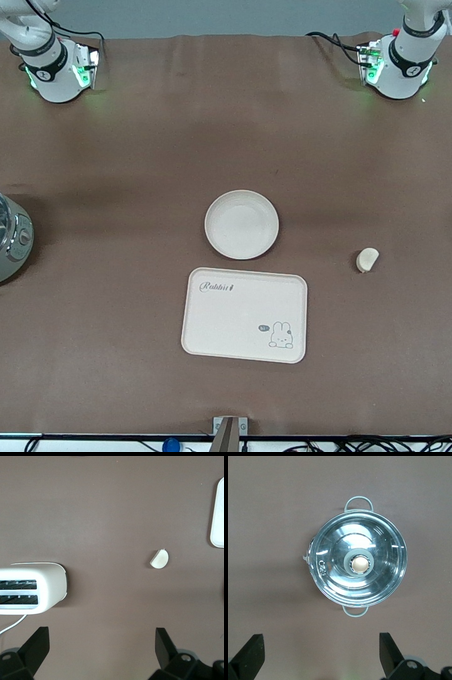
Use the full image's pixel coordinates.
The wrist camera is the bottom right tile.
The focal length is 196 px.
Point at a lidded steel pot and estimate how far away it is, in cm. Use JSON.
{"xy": [358, 563], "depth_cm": 43.5}
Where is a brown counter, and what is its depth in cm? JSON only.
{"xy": [247, 504], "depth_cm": 58.8}
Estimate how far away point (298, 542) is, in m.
0.605
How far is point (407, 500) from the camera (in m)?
0.578
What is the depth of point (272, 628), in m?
0.653
